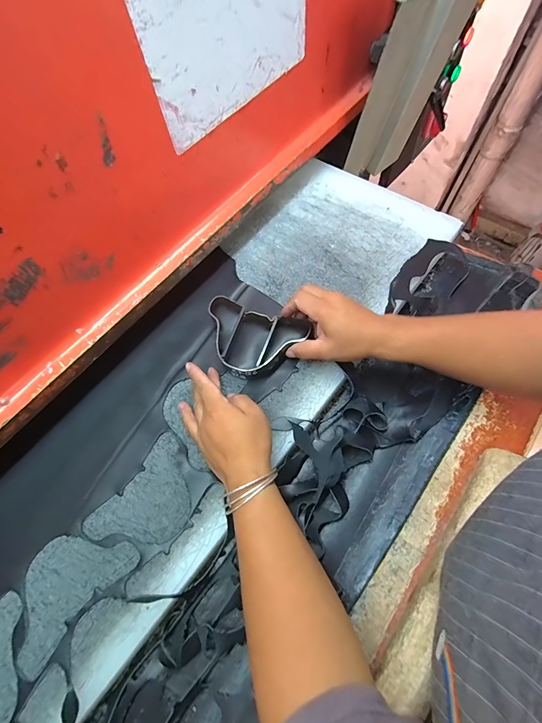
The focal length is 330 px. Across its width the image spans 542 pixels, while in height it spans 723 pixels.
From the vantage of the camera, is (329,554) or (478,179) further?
(478,179)

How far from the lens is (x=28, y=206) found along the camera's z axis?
28.0 cm

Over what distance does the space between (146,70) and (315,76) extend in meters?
0.304

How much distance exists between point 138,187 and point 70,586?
0.430 metres

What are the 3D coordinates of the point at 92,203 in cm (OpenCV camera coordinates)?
(-17.6, -15.5, 32.0)

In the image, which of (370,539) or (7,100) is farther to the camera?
(370,539)

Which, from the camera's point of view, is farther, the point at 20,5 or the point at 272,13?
the point at 272,13

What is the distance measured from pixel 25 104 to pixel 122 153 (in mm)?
84

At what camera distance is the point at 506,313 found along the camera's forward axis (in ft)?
1.147

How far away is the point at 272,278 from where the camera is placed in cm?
50.0

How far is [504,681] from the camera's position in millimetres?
155

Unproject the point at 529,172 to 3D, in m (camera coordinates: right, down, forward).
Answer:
(1.204, -0.880, 1.517)

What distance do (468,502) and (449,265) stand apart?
1.196 ft

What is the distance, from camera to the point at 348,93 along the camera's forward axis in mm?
555

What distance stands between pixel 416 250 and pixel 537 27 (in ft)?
4.475

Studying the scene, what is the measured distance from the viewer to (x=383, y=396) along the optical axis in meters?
0.449

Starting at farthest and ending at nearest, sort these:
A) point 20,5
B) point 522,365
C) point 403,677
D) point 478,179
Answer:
point 478,179 → point 522,365 → point 403,677 → point 20,5

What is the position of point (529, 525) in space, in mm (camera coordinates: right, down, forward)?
(161, 102, 203)

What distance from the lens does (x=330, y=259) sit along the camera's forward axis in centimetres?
51.0

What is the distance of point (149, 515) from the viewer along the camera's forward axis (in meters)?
0.367

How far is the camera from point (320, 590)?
27.2 centimetres

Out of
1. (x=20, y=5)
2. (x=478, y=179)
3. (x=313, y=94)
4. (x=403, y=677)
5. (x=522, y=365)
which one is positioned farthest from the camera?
(x=478, y=179)

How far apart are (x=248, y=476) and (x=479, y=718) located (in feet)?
0.703
